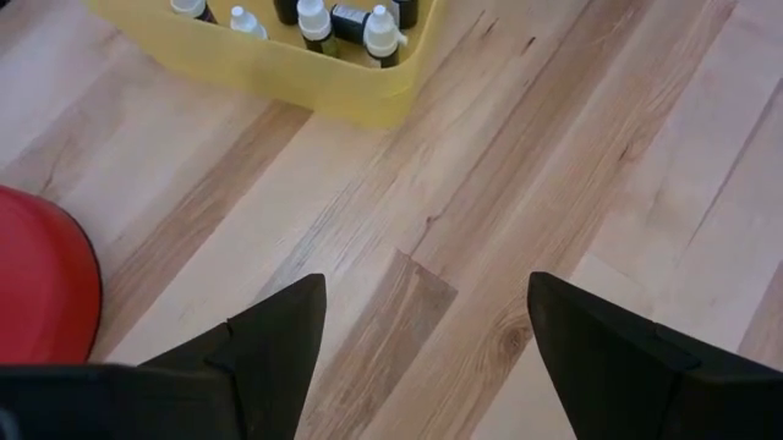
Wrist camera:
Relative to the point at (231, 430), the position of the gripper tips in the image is higher.
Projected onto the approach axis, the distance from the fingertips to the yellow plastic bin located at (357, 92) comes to 115 millimeters.
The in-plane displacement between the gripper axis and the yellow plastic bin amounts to 29 millimeters to the left and 49 millimeters up.
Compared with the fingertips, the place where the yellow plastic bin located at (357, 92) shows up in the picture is higher.
